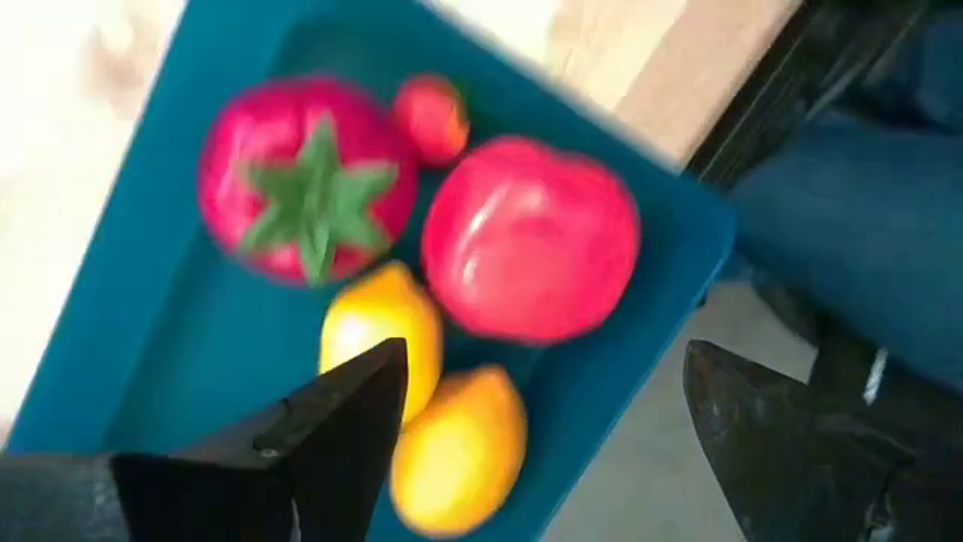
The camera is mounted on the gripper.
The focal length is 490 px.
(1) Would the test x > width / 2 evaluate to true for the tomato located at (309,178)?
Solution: No.
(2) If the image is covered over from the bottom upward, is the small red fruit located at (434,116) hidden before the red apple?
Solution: No.
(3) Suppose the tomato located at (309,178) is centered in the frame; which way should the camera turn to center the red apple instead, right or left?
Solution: Right.
